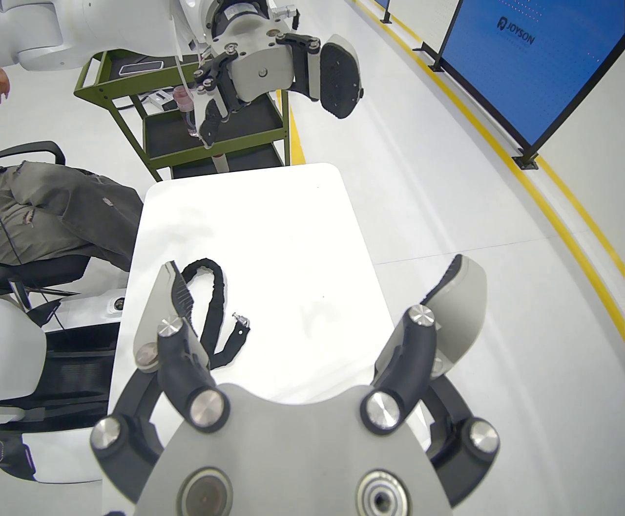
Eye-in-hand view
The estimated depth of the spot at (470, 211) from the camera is 57.0 inches.
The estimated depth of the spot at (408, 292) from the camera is 46.8 inches.
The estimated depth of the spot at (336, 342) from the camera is 19.4 inches.
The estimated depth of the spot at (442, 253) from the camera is 51.2 inches.
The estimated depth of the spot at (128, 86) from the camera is 28.3 inches.
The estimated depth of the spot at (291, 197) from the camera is 26.8 inches.
